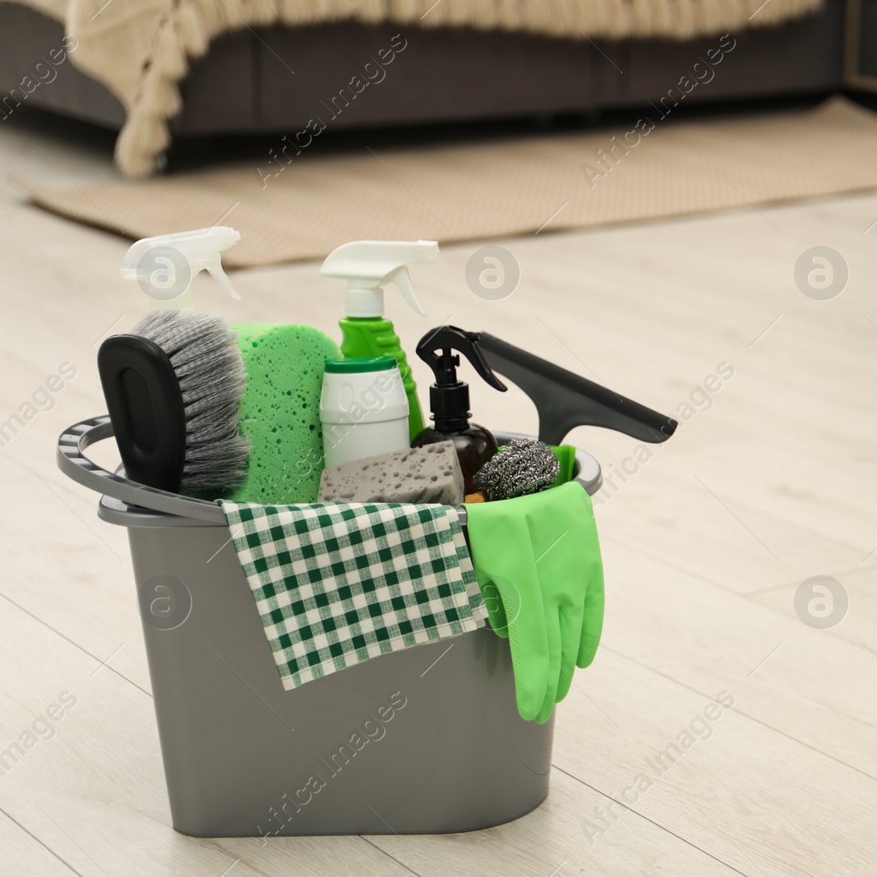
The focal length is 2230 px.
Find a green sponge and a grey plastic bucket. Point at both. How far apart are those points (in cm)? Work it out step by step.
Green sponge: at (283, 410), depth ~ 165.3 cm
Grey plastic bucket: at (322, 725), depth ~ 163.4 cm
Offset across the image ~ 23.3 cm
Depth offset = 165.3 - 163.4 = 1.9 cm
Distance = sqrt(offset across the image**2 + depth offset**2) = sqrt(23.3**2 + 1.9**2) = 23.4 cm
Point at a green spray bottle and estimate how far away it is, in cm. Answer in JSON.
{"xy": [370, 302], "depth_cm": 169.3}
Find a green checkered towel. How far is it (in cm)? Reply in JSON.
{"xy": [354, 579], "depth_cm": 158.0}
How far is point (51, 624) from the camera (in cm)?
201.6
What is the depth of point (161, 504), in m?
1.54
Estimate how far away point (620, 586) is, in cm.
213.2
